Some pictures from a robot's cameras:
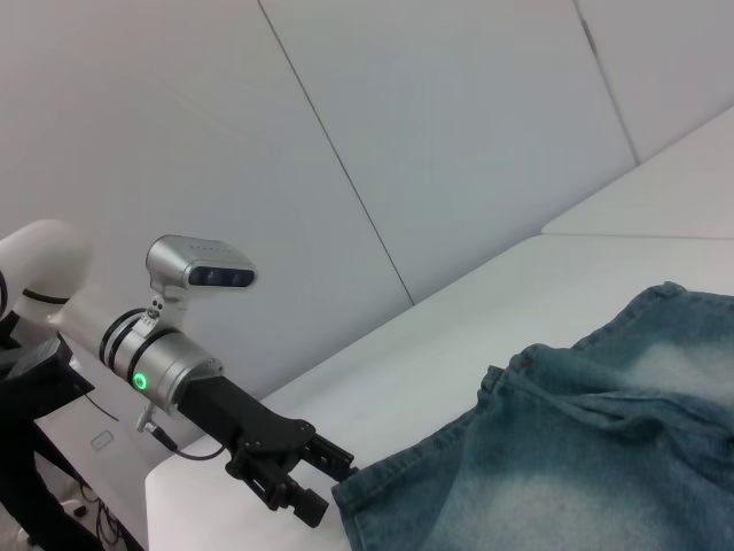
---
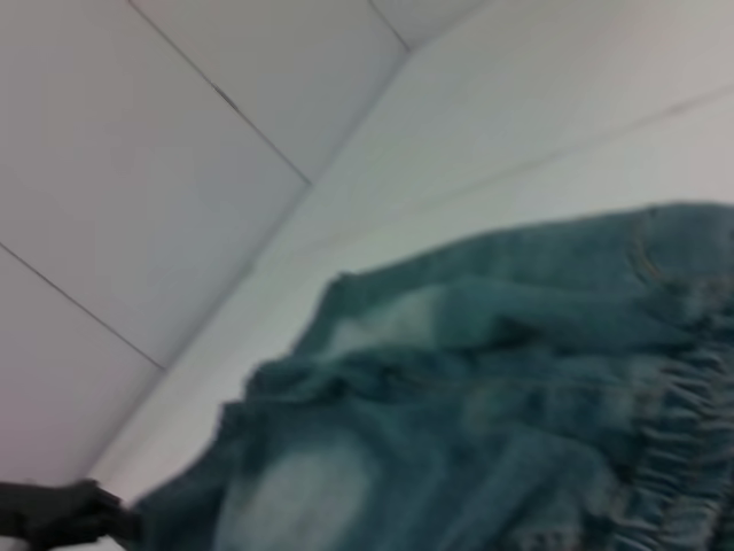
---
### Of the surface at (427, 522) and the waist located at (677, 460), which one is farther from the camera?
surface at (427, 522)

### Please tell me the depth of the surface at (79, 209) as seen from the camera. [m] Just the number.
0.954

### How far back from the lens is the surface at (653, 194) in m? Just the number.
0.457

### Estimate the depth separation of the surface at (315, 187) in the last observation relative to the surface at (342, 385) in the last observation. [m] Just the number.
0.617

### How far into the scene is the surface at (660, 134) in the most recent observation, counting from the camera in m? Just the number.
0.504

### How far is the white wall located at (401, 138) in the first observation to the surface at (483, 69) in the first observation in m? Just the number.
0.144

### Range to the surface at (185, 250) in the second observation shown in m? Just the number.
1.040

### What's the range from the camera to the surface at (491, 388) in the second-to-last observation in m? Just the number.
0.539

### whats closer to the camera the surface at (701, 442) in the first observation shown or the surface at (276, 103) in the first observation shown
surface at (701, 442) in the first observation shown

